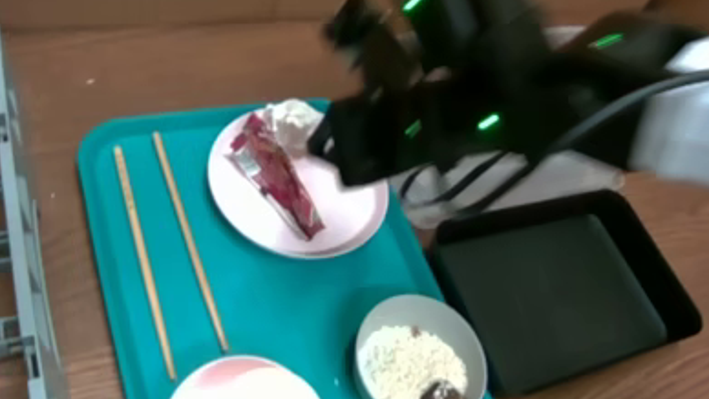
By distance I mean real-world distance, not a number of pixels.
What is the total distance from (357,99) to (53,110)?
34.8 centimetres

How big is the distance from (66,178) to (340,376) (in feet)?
1.033

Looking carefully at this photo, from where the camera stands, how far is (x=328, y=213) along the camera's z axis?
607 mm

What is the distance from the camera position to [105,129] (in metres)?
0.573

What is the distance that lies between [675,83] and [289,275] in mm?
369

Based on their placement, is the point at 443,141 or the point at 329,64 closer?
the point at 443,141

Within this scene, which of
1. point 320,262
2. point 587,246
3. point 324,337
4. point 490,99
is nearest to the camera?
point 490,99

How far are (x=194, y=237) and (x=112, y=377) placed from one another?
0.483 ft

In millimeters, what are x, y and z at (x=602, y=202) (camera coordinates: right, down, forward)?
(293, 4, 714)

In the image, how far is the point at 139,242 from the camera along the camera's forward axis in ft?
1.736

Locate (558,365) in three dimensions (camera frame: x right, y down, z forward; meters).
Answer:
(0.203, 0.166, 0.590)

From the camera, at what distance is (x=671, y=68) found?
292 millimetres

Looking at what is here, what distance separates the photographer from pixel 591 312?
2.097ft

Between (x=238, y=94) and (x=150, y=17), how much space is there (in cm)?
13.6

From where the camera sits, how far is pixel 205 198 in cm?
57.9

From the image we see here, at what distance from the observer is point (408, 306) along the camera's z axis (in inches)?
21.57

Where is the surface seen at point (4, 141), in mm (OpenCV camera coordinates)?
(-271, -44, 451)

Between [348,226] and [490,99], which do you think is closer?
[490,99]

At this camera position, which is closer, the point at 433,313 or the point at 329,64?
the point at 433,313

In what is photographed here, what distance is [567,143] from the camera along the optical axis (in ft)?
1.052

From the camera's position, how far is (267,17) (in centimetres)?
75.2

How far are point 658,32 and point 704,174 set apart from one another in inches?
3.02

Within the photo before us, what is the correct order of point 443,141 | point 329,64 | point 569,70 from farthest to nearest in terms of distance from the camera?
point 329,64
point 443,141
point 569,70
